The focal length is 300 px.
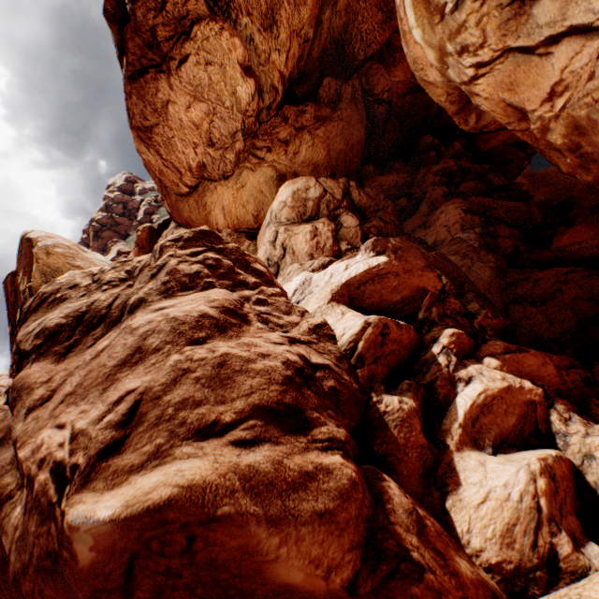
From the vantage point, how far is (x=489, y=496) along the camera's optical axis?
28.5ft

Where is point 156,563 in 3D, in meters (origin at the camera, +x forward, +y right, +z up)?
(6.15, -2.93, -5.43)

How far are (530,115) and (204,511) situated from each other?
15.0 m

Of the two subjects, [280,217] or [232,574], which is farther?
[280,217]

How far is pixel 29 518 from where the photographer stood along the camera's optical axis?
7.45 m

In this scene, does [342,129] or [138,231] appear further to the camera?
[138,231]

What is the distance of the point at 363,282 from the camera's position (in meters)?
13.5

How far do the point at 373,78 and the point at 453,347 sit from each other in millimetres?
31020

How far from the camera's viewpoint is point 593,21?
24.0 ft

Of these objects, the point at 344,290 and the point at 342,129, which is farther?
the point at 342,129

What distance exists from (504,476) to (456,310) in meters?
6.74

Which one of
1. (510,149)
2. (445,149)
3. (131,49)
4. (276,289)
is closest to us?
(276,289)

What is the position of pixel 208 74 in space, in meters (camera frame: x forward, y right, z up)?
(22.59, -6.88, 16.98)

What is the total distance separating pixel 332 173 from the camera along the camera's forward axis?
111 ft

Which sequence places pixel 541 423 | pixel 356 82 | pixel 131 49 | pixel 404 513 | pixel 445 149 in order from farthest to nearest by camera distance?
pixel 445 149 > pixel 356 82 > pixel 131 49 > pixel 541 423 > pixel 404 513

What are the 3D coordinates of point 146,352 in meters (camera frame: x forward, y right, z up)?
(9.55, -4.88, -1.69)

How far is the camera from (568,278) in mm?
17094

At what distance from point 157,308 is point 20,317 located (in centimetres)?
819

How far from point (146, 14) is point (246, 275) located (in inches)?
892

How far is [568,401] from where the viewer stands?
35.4 feet

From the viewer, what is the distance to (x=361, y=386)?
1111 centimetres

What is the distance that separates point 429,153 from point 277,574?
1638 inches

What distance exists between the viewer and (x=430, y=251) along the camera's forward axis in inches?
1014
